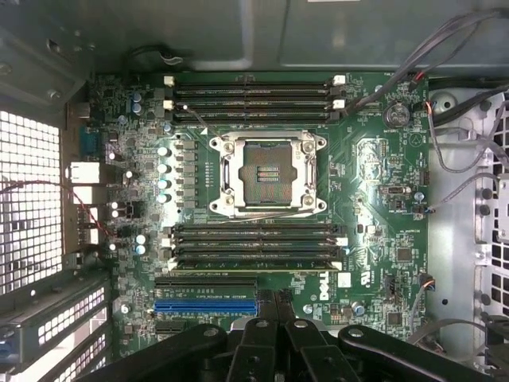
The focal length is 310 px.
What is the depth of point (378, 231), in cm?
28.3
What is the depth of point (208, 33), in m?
0.226
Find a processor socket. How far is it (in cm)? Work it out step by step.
Pixel: (267, 166)
Edge pixels: (220, 174), (315, 173)
Apparent span = √((315 - 220)² + (174 - 173)²) = 95 px
Actual span ≈ 8.5 cm
Depth = focal length × actual span / apparent span = 310 × 8.5 / 95 = 27.7 cm
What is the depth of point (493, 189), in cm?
29.1
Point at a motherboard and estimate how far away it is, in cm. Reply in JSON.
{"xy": [250, 187], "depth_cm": 28.0}
